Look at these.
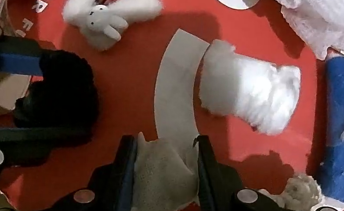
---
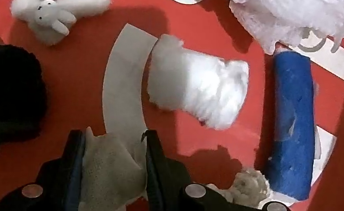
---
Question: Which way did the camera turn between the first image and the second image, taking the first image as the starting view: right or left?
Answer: right

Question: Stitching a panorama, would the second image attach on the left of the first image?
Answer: no

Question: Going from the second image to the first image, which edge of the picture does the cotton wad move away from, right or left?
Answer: left

